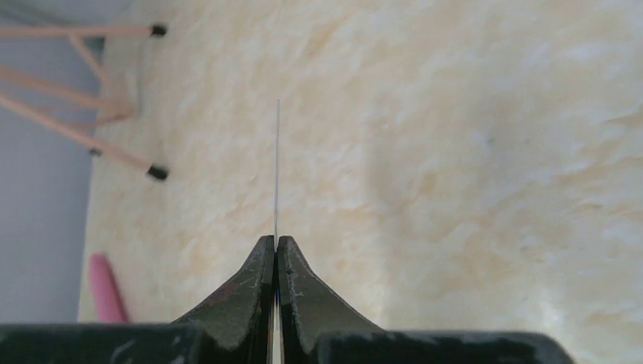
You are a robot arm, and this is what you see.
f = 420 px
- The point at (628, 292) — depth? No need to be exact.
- Maybe 27 cm.
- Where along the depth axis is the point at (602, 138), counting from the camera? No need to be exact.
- 29 cm or so.
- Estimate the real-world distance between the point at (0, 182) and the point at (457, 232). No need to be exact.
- Roughly 77 cm.
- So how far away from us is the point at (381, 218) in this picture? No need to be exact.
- The depth is 38 cm.
